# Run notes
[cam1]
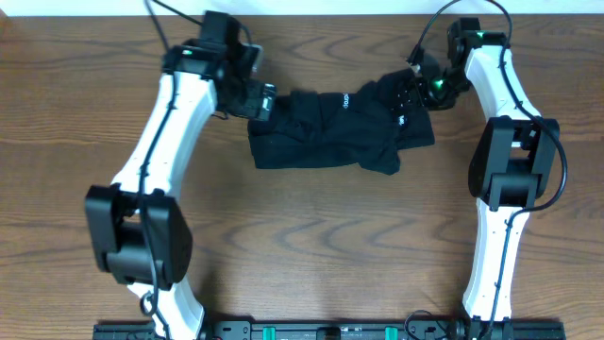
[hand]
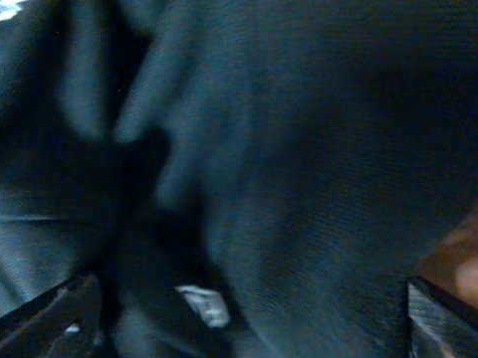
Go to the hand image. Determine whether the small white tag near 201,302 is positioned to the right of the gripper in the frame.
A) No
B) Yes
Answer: A) No
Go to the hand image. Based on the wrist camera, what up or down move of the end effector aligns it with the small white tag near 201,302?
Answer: Down by 12 mm.
